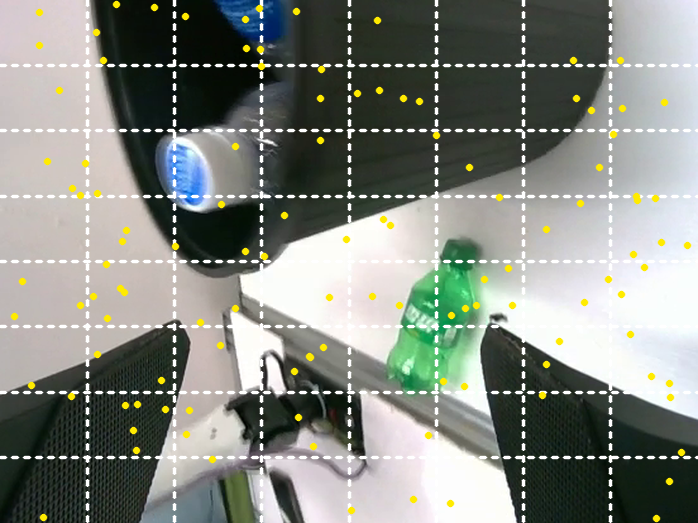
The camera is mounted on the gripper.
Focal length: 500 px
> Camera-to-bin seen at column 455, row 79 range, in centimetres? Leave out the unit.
22.4
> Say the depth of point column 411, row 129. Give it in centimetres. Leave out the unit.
22.0
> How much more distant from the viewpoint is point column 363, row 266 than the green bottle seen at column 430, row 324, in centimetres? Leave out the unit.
15.1
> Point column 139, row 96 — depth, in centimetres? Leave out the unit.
33.9
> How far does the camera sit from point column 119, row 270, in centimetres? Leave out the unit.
85.0
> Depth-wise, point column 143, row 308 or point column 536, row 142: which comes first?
point column 536, row 142
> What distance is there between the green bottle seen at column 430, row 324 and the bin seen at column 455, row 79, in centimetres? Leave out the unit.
27.3
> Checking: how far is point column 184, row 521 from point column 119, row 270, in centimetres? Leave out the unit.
314.9
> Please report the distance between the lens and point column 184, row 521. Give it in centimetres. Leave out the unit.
334.4
